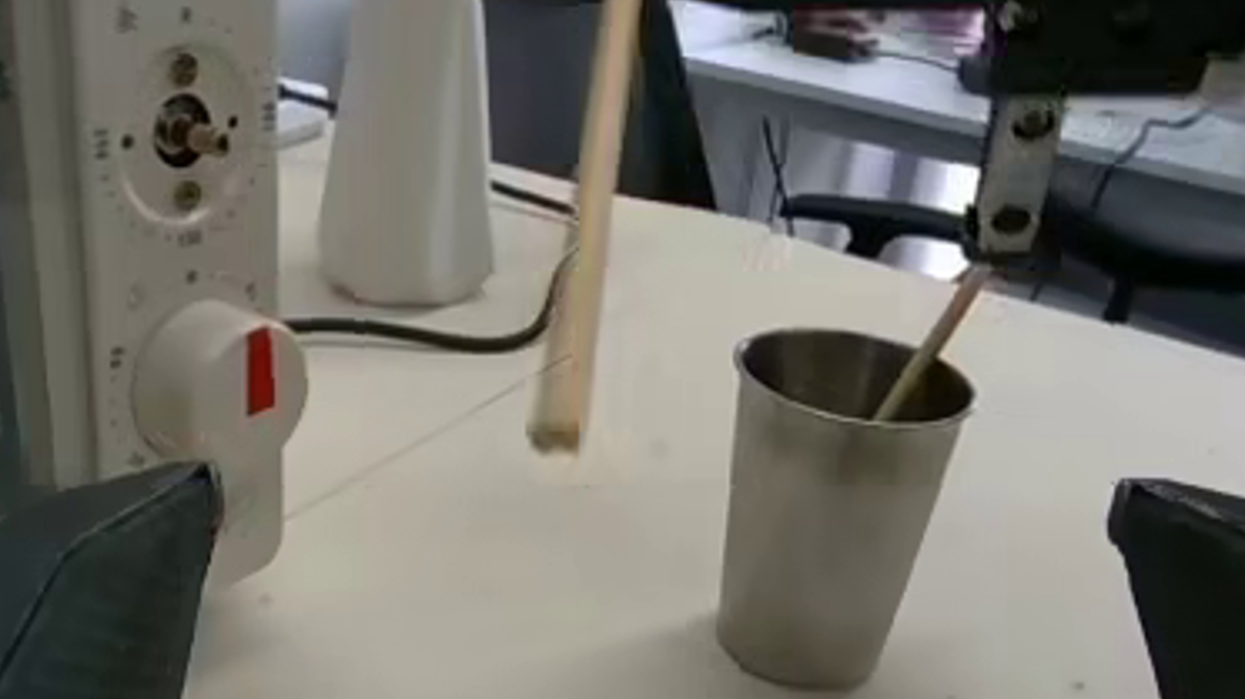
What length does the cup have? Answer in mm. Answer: About 100 mm
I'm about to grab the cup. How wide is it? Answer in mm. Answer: About 53 mm
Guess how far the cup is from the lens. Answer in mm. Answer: About 336 mm
